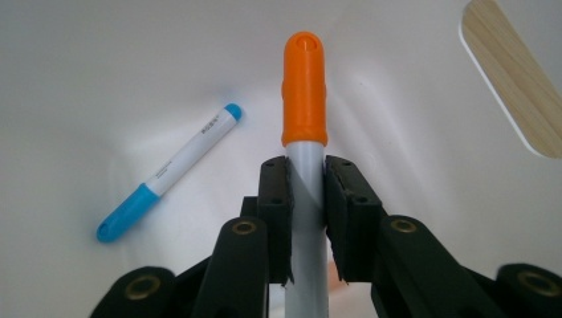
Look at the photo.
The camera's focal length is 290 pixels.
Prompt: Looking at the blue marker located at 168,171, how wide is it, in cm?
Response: 1.5

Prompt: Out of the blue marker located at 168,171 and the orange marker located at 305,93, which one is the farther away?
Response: blue marker

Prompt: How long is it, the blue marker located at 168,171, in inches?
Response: 5.3

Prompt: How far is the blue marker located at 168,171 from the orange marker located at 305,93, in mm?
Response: 140

